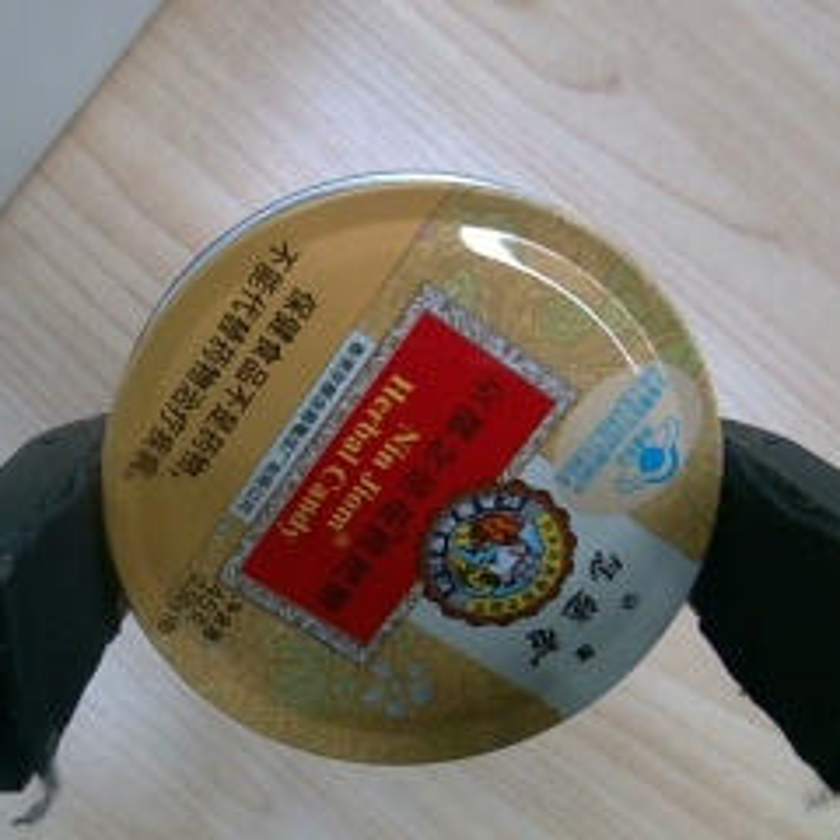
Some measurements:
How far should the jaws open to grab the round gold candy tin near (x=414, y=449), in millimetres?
66mm

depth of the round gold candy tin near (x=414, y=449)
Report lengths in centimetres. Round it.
8cm

